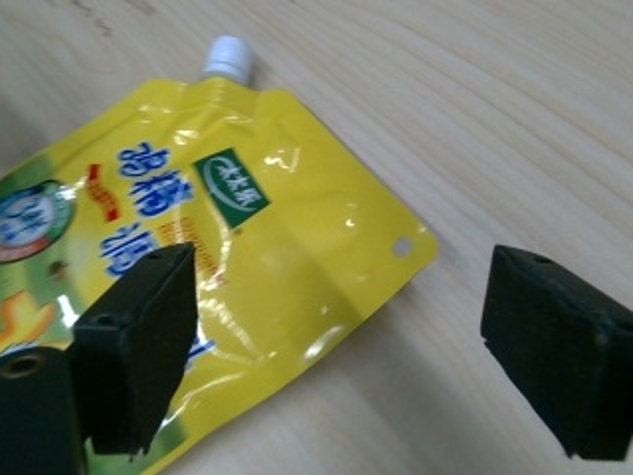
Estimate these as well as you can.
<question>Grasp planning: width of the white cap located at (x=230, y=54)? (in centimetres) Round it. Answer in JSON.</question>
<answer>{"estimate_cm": 2}</answer>
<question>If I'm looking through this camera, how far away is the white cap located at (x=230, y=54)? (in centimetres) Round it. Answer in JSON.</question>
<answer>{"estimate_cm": 21}</answer>
